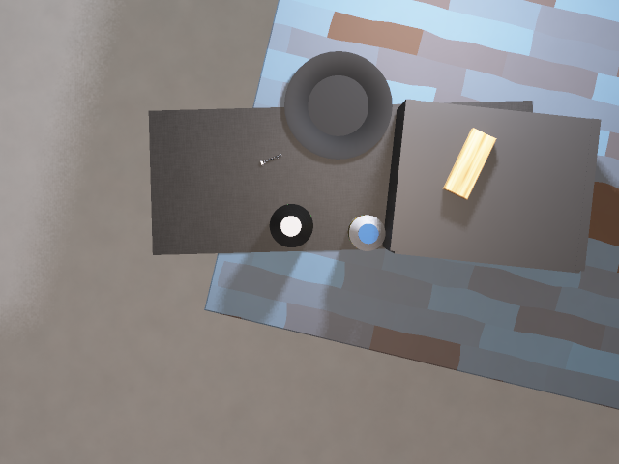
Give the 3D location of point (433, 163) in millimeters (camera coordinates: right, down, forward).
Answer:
(176, -97, 2189)

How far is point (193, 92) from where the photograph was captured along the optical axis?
3.360 metres

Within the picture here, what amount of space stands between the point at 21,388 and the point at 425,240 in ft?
4.785

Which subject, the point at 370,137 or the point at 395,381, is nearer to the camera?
the point at 370,137

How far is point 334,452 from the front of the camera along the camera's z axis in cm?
337.2

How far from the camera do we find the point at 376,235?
227.9 centimetres

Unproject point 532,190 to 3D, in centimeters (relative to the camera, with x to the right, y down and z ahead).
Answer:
(31.6, -5.8, 219.0)

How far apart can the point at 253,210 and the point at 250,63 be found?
38.93 inches

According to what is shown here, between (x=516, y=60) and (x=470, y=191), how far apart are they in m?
0.358

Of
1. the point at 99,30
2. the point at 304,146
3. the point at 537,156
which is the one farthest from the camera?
the point at 99,30

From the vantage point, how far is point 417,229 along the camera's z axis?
86.24 inches

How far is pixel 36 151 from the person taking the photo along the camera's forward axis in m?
3.362

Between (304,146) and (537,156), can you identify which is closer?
(537,156)

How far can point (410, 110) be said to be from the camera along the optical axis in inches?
86.12

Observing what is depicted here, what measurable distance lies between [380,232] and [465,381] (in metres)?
1.135

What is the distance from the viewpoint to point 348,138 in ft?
7.941

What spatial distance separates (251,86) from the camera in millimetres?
3360

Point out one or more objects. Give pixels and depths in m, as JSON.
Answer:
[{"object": "bottle", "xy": [291, 225], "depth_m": 2.257}]
